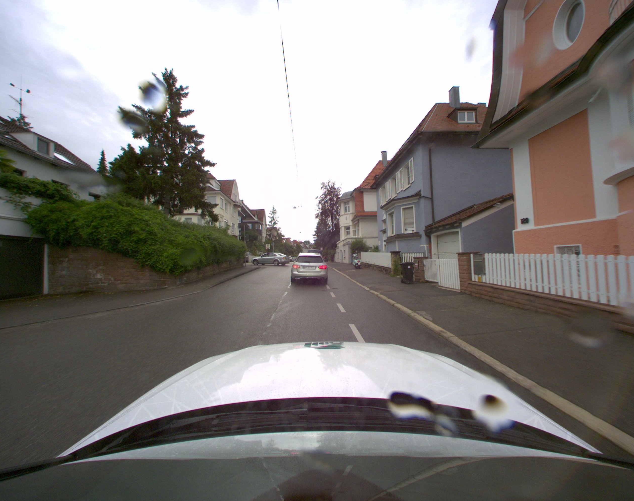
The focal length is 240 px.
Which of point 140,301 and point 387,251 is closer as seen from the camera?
point 140,301

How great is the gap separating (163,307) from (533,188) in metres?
11.3

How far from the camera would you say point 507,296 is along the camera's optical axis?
5793 millimetres

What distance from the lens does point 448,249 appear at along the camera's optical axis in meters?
12.5

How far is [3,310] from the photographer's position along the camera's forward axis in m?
6.88

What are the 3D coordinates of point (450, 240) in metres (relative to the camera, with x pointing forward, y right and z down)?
(12.26, 6.88, -0.53)

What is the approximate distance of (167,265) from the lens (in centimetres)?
1047

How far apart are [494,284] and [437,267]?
299 cm

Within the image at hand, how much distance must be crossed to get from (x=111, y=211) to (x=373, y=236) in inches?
945

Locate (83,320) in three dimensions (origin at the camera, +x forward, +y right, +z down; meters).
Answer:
(5.64, -5.35, 1.57)

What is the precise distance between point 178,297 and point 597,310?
1034 centimetres

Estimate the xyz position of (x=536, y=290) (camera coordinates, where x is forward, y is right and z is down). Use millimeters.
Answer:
(5284, 4885, 879)

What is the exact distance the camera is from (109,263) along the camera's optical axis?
35.2 feet

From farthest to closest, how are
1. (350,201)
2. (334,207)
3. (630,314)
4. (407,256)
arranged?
1. (334,207)
2. (350,201)
3. (407,256)
4. (630,314)

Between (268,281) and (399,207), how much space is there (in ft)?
30.8

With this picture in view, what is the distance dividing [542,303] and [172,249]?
12.5m

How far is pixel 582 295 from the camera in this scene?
4.29 metres

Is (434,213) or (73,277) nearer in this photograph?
(73,277)

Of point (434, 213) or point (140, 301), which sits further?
point (434, 213)

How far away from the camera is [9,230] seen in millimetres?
9306

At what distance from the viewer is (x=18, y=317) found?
581 centimetres

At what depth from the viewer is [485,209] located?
10858 mm

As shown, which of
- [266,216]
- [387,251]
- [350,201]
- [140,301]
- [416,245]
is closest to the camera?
[140,301]
